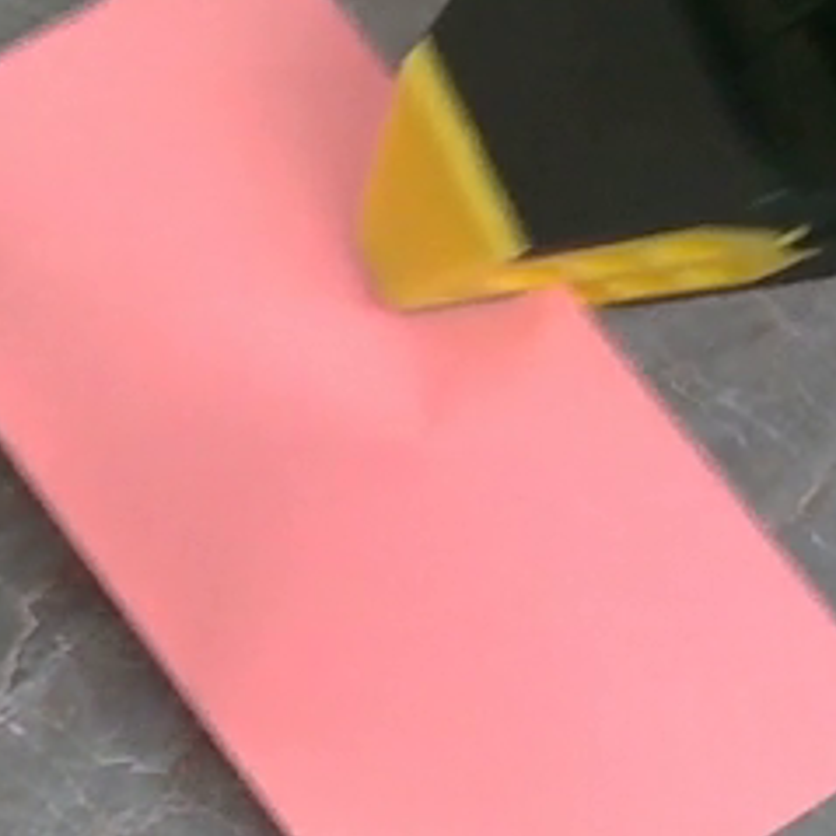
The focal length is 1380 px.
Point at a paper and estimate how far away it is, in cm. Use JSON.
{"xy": [477, 620], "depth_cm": 22.9}
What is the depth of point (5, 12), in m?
0.319
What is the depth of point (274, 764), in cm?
23.7
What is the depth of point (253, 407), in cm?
23.4
